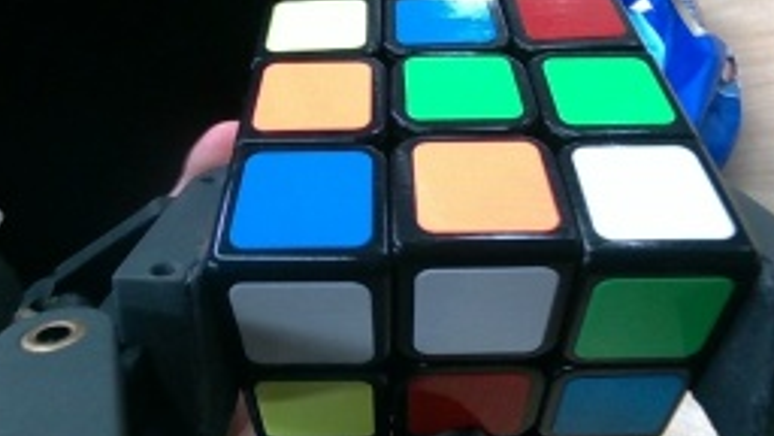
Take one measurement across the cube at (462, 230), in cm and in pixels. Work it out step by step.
Physical size ≈ 5.7 cm
Edge pixels: (217, 210), (757, 254)
Size in the image = √((757 - 217)² + (254 - 210)²) = 542 px
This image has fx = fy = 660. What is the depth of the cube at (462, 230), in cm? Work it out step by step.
Distance from the camera = focal length · physical size / size in the image = 660 · 5.7 / 542 = 6.9 cm
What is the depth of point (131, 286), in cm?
6.5
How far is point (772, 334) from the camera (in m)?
0.069
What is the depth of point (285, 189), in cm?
7.0
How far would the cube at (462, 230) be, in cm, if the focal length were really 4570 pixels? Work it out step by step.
Distance from the camera = focal length · physical size / size in the image = 4570 · 5.7 / 542 = 48.1 cm
